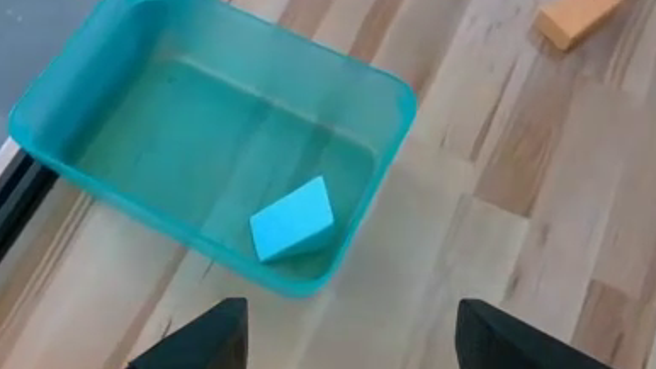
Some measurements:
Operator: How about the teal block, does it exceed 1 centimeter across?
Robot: yep
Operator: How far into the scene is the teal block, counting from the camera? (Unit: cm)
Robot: 30.4 centimeters
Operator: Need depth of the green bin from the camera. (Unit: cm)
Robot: 34.7 centimeters
